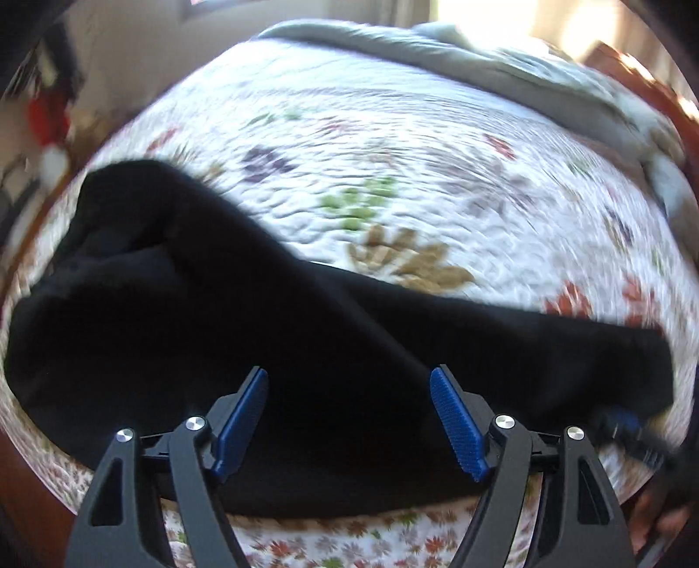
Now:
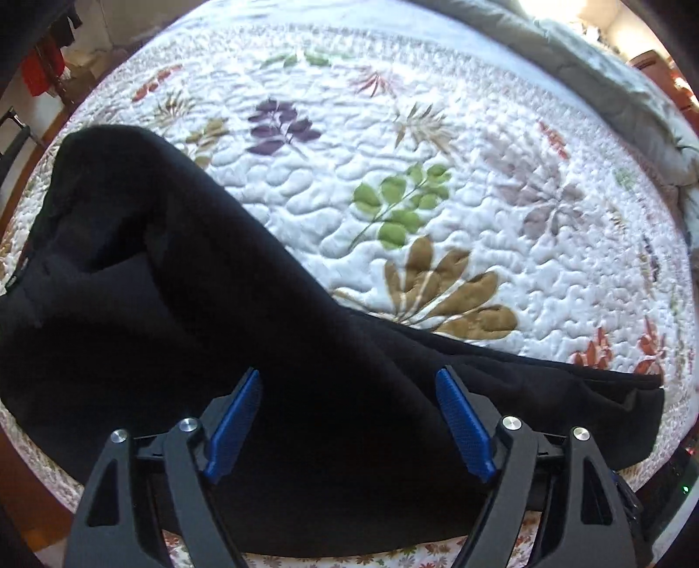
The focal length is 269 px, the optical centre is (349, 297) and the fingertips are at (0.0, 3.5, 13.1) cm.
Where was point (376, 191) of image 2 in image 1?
[339, 198]
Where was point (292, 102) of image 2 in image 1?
[273, 147]
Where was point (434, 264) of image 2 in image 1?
[389, 241]
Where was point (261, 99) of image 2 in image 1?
[250, 148]
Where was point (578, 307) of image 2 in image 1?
[540, 266]
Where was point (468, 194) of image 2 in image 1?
[415, 192]
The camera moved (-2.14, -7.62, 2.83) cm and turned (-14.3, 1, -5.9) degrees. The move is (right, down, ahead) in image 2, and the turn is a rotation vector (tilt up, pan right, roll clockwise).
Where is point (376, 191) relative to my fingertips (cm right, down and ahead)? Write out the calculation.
Same point in image 1: (339, 198)
Lens distortion: small
With the camera's turn undone = (339, 198) rotated by (14.3, -1, 5.9) degrees = (348, 111)
Parallax in y = 111 - 191 = -80 px
Pixels from centre = 111 - 297 = -186 px
Depth = (focal length · move down - pixels from centre · move ahead) / parallax = (269 · (-7.62) - (-186) · 2.83) / (-80) = (-2049.78 - (-526.38)) / (-80) = -1523.4 / (-80) = 19.0 cm
Right of the camera ≈ 2.1 cm
Down from the camera ≈ -8.0 cm
Offset = (right, down, depth) - fingertips = (2.1, -8.0, 19.0) - (0.0, 3.5, 13.1) = (2.1, -11.5, 5.9) cm
Would the fingertips close on that exact spot? no
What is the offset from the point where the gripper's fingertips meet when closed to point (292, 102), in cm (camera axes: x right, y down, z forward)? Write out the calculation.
Same point in image 1: (273, 147)
Lens distortion: too large to triangulate
Estimated depth ≈ 20.9 cm
Right of the camera ≈ -5.6 cm
Down from the camera ≈ -19.3 cm
Offset = (right, down, depth) - fingertips = (-5.6, -19.3, 20.9) - (0.0, 3.5, 13.1) = (-5.6, -22.8, 7.8) cm
Would the fingertips close on that exact spot? no
